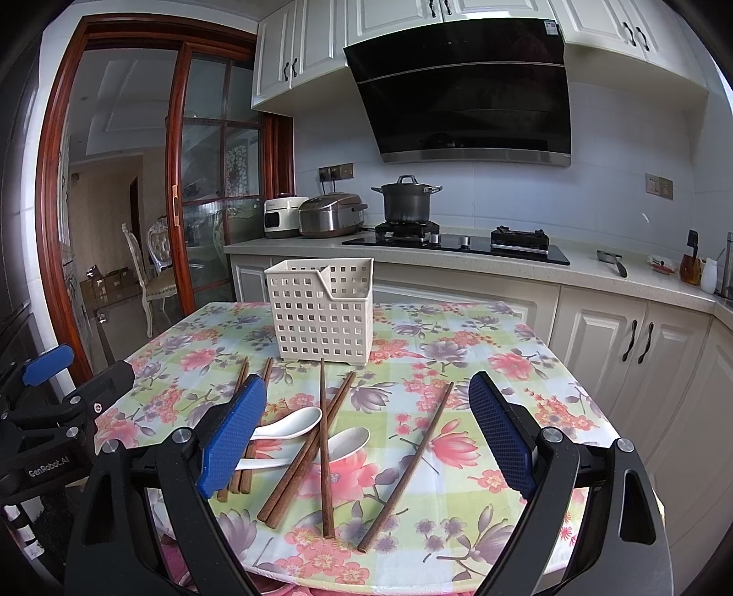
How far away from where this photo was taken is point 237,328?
0.56m

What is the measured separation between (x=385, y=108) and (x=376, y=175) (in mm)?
420

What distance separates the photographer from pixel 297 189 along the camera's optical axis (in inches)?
69.52

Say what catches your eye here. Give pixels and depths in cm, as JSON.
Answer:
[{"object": "cream perforated utensil basket", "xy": [323, 310], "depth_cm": 39.4}, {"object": "floral table", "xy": [481, 349], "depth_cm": 45.3}]

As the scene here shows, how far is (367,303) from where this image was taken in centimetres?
39.0

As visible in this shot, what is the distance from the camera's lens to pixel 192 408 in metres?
0.31

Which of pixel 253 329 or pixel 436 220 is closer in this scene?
pixel 253 329

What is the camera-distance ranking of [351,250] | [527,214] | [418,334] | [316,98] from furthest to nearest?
[316,98] > [527,214] > [351,250] > [418,334]

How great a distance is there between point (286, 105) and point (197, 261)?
1078 millimetres

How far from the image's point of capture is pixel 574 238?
3.312ft

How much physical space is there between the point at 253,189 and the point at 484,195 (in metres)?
1.41

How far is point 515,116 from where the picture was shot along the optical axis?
0.83 meters

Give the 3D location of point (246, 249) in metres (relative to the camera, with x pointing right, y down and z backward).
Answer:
(-0.600, -0.263, -1.285)

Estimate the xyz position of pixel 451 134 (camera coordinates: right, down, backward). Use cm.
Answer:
(36.3, -73.3, -103.6)

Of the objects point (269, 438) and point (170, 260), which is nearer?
point (269, 438)

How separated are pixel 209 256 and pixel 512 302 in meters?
1.58

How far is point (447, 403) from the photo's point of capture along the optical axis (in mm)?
328

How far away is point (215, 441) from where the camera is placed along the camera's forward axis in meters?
0.07
